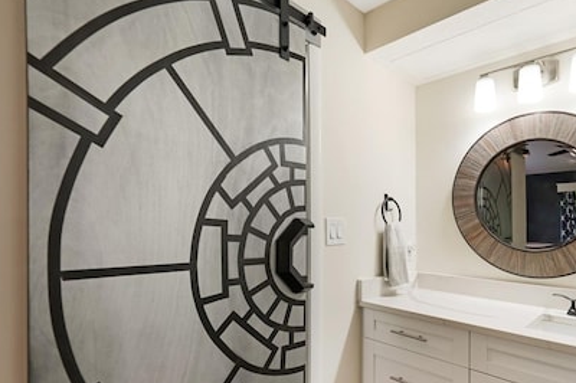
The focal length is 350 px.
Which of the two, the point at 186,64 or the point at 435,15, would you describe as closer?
the point at 186,64

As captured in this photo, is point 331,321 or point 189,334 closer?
point 189,334

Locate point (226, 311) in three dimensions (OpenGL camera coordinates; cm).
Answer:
(-20, -42, -118)

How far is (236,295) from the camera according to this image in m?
1.21

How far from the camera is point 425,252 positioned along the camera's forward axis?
2.00 m

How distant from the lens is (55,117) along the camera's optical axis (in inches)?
36.9

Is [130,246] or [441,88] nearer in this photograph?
[130,246]

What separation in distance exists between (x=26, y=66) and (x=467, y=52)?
180 cm

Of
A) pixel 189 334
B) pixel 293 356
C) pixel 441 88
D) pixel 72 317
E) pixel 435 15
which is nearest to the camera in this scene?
pixel 72 317

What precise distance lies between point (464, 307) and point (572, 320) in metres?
0.44

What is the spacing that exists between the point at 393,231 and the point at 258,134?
3.01 ft

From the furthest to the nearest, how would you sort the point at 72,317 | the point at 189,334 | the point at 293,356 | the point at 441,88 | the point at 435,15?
the point at 441,88 > the point at 435,15 > the point at 293,356 > the point at 189,334 > the point at 72,317

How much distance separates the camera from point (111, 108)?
102cm

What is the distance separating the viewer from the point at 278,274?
133 centimetres

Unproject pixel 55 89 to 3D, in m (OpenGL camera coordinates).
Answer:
(-0.53, 0.23, -0.94)

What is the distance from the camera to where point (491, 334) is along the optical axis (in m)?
1.15

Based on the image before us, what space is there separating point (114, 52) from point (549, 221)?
1.87m

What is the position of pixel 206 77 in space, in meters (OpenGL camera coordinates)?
(-0.24, 0.35, -1.20)

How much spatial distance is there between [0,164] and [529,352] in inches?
64.5

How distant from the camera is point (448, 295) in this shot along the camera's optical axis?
1.77 metres

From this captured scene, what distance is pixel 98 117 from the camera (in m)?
1.00

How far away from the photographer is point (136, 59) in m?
1.08

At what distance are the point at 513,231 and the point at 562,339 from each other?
749mm
